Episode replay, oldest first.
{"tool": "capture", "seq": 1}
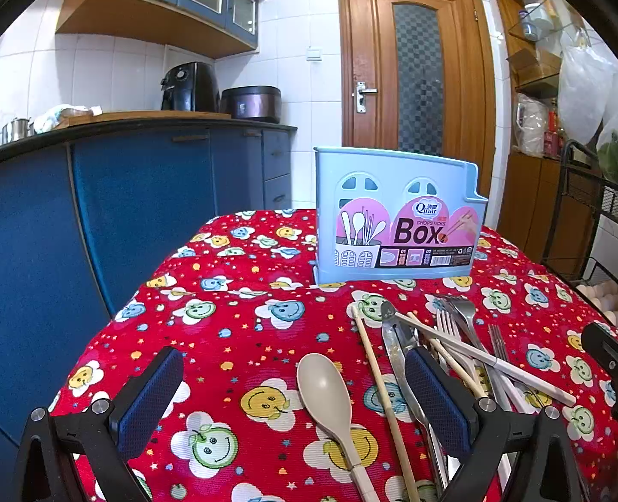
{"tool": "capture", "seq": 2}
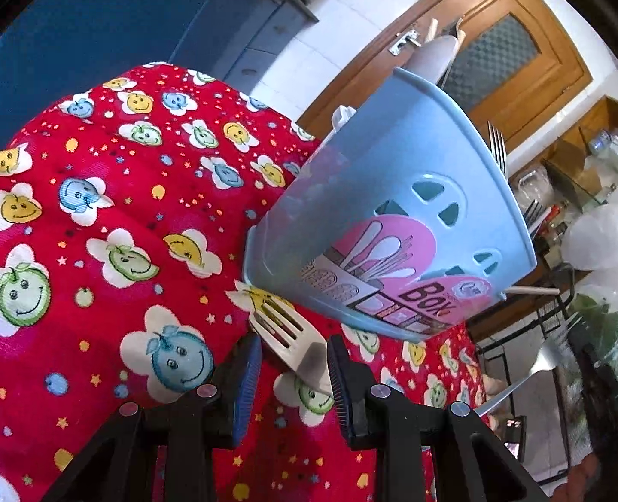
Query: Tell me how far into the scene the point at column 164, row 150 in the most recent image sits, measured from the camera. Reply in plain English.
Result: Approximately 16.5 cm.
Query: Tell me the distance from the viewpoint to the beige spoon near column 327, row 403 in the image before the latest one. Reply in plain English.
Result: Looks like 13.1 cm.
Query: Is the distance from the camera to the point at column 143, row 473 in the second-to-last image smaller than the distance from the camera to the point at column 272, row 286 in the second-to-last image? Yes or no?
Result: yes
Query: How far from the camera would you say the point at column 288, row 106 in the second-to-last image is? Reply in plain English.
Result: Approximately 135.6 cm.
